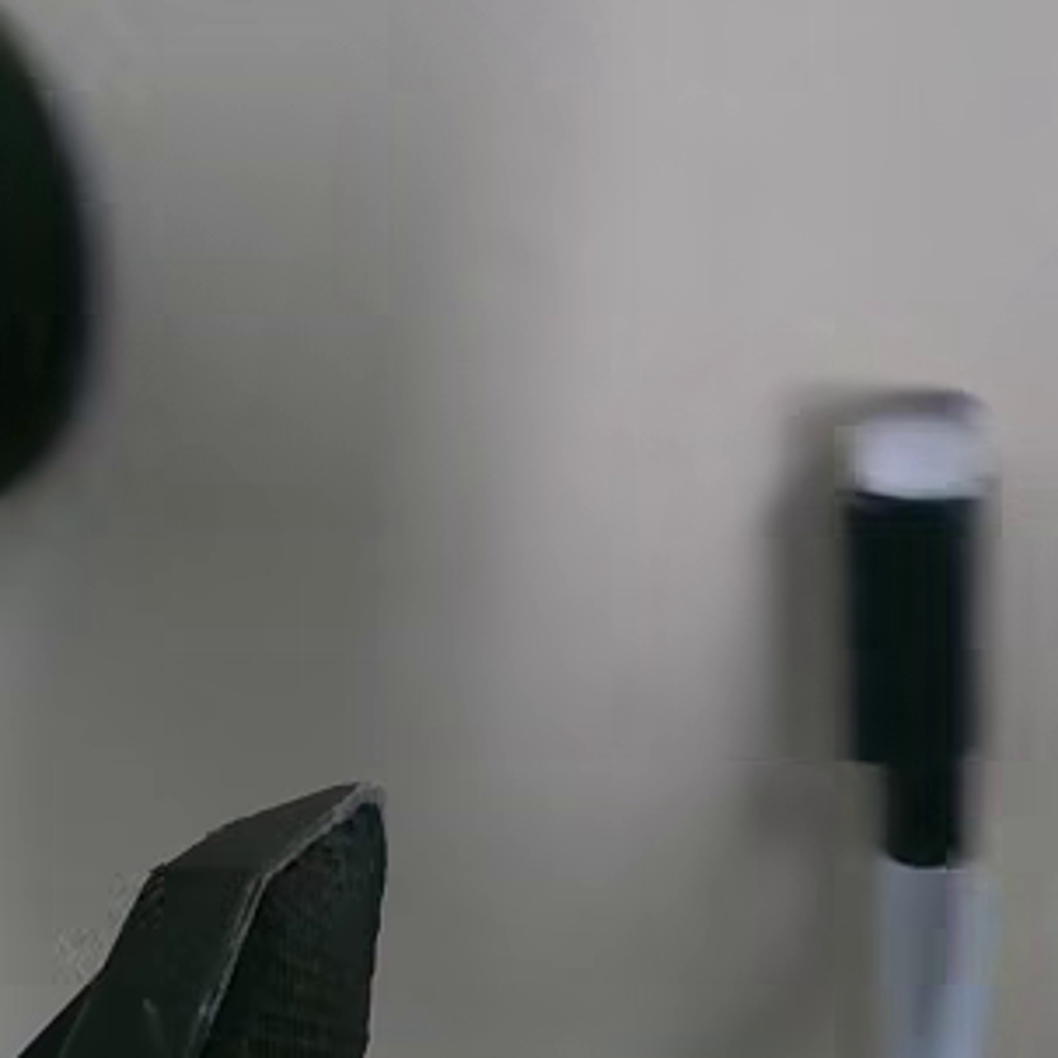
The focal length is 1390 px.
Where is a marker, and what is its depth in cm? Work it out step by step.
Pixel: (916, 480)
Edge pixels: (877, 920), (996, 919)
Apparent size = sqrt((996 - 877)^2 + (920 - 919)^2) = 119 px
Actual size ≈ 1.0 cm
Depth = focal length * actual size / apparent size = 1390 * 1.0 / 119 = 11.7 cm
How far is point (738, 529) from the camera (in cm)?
12.1
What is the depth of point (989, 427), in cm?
11.1
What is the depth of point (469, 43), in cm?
11.5
